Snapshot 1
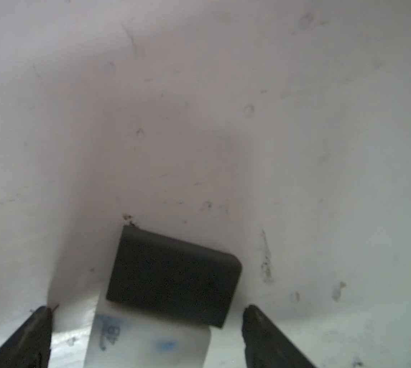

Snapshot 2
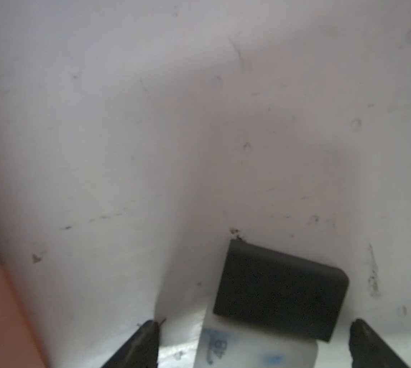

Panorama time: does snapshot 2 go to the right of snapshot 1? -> no
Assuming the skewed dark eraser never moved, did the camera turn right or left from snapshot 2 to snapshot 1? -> right
